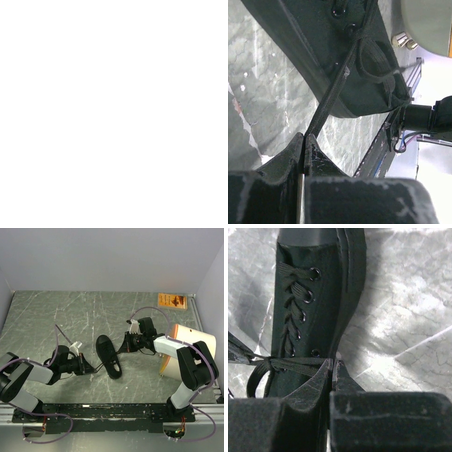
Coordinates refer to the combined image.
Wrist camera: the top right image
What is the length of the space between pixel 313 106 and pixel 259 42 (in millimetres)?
83

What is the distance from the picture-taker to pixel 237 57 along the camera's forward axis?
117 mm

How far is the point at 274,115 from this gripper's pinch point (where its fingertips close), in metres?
0.030

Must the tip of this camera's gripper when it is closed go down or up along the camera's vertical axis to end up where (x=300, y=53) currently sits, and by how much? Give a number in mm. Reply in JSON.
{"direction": "up", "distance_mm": 62}

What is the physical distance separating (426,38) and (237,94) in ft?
1.090

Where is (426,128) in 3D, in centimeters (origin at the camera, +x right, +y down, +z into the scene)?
(18.4, 3.7, 46.1)

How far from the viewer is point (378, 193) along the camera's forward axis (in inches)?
1.31

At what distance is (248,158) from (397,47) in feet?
1.165

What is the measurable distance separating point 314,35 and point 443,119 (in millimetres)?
364

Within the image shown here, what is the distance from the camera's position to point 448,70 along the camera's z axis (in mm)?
690

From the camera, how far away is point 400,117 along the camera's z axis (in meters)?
0.472

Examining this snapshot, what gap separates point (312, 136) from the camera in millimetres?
134

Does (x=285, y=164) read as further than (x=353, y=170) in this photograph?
No

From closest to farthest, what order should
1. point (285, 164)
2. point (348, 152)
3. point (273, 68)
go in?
point (285, 164) < point (273, 68) < point (348, 152)

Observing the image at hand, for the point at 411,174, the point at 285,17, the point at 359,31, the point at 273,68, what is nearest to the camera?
the point at 285,17

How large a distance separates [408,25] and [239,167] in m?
0.353

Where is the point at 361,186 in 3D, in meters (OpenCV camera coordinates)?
(0.003, 0.012, 0.034)

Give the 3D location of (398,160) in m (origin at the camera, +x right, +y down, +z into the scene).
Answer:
(0.154, 0.131, 0.564)

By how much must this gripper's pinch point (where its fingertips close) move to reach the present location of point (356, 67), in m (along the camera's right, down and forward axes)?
(0.039, -0.057, 0.029)

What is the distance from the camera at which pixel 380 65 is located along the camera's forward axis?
0.625ft

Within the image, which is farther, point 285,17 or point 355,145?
point 355,145

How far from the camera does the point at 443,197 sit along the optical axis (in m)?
1.005

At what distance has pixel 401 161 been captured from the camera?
61.0 cm

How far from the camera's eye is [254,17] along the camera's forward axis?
0.125m

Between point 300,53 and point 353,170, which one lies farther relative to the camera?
point 353,170

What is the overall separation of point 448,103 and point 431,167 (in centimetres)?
71.7

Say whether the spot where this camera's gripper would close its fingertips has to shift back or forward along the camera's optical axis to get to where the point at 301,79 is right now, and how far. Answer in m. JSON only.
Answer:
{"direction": "forward", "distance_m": 0.028}
